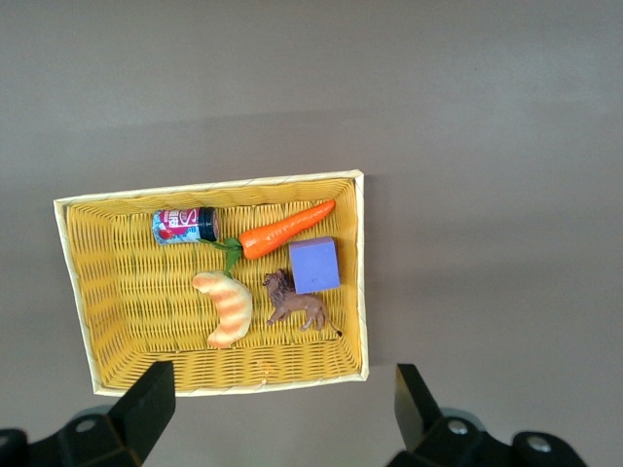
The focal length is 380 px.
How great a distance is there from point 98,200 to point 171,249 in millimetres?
117

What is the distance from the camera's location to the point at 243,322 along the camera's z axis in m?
0.535

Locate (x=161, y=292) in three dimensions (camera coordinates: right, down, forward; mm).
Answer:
(-227, 85, 557)

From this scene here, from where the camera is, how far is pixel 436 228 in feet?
1.814

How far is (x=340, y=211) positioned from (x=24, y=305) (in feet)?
1.610

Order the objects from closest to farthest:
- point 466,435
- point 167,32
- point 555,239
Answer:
point 466,435
point 167,32
point 555,239

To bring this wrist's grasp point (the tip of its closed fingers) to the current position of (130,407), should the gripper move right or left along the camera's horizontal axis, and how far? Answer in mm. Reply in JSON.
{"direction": "left", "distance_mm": 46}

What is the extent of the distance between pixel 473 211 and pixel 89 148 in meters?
0.554

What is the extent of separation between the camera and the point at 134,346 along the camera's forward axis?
57.0cm

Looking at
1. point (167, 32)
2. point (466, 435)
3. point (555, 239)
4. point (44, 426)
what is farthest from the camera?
point (44, 426)

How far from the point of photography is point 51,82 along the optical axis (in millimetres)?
502

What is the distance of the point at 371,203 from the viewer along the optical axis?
1.785ft

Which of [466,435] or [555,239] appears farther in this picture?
[555,239]

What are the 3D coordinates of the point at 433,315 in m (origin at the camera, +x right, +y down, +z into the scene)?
(0.184, 0.124, 0.578)

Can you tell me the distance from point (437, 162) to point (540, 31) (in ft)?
0.722

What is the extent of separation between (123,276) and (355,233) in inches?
13.62

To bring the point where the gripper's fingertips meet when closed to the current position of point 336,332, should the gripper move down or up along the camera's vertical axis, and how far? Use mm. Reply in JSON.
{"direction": "down", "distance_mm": 86}

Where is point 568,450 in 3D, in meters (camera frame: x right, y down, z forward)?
(0.064, 0.054, 0.094)

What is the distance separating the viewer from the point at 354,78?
0.512m

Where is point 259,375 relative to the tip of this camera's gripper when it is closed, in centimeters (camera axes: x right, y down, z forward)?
(-6.7, 14.1, 37.3)

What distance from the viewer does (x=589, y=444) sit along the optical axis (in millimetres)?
626

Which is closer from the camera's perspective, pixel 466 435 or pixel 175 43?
pixel 466 435

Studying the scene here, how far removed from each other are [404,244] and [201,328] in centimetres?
32.9

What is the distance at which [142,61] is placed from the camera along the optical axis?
0.500 meters

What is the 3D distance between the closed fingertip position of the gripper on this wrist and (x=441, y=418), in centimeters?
7.2

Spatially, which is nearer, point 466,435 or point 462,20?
point 466,435

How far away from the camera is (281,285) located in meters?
0.532
